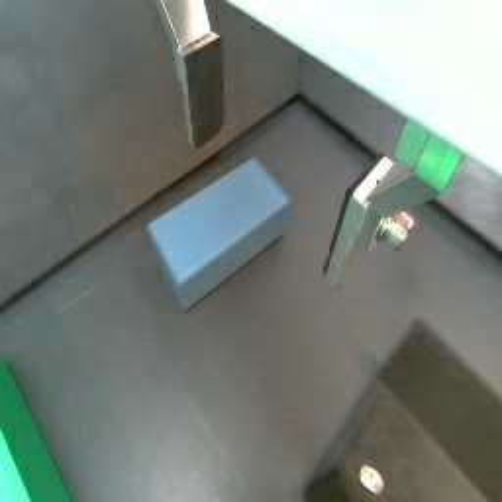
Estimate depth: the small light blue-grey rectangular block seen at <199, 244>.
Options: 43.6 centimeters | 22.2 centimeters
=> 22.2 centimeters
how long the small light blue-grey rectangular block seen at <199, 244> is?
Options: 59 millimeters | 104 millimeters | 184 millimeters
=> 104 millimeters
